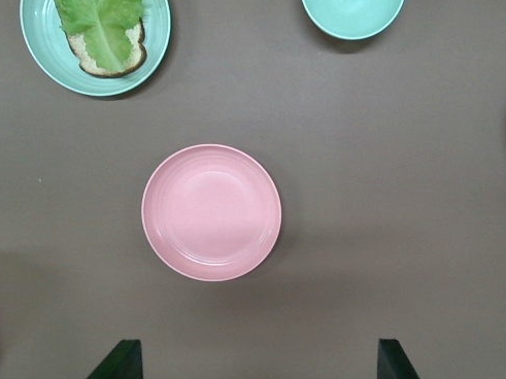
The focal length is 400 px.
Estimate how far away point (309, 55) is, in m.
0.559
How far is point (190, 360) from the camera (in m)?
0.621
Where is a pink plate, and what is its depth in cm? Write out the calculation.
Position in the image: (211, 205)
Opposite edges: (141, 212), (280, 212)
Apparent size = 280 - 141 = 139 px
Physical size: about 19.7 cm
Distance from the camera = focal length * physical size / apparent size = 400 * 19.7 / 139 = 56.7 cm
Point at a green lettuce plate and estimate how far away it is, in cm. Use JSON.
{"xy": [46, 40], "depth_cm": 54.1}
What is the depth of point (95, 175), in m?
0.580
